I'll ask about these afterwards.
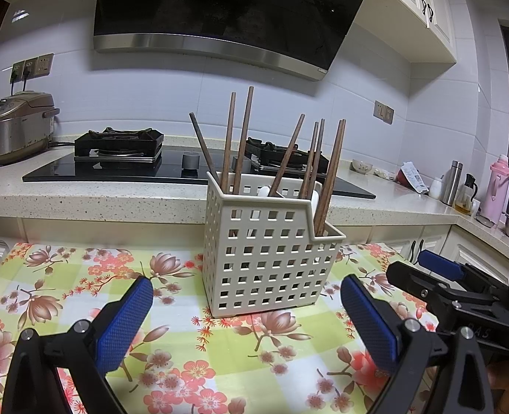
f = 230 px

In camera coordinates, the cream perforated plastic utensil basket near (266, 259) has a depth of 22 centimeters.
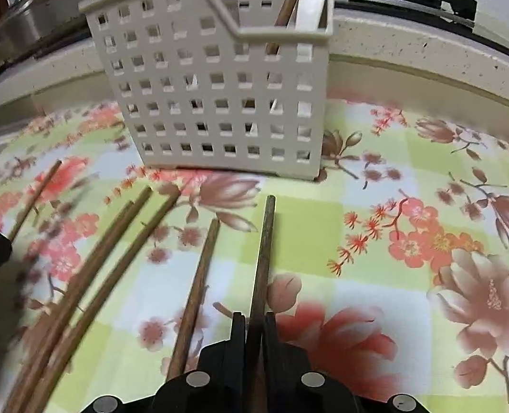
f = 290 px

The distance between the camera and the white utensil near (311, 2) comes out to 16 centimeters.
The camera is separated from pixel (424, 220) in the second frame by 18 centimeters.
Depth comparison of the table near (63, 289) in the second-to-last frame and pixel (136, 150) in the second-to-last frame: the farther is pixel (136, 150) in the second-to-last frame.
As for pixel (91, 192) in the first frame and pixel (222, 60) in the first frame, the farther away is pixel (222, 60) in the first frame.
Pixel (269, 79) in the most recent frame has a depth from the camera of 16 centimeters.
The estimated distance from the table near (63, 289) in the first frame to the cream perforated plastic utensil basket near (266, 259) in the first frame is 26 centimeters.
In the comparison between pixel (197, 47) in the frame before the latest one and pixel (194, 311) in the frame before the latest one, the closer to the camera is pixel (194, 311) in the frame before the latest one.
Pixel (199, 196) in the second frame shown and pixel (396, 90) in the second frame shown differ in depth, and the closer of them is pixel (199, 196) in the second frame shown.
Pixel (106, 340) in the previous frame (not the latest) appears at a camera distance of 6 centimeters.
